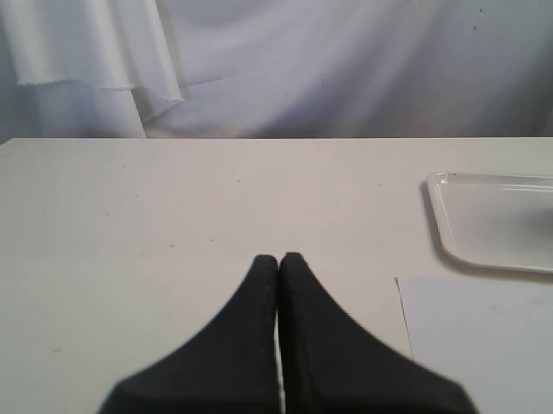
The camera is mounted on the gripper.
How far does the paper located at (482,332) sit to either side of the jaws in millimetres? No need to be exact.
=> 171 to the right
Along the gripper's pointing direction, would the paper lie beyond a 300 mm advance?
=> No.
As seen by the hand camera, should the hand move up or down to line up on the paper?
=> down
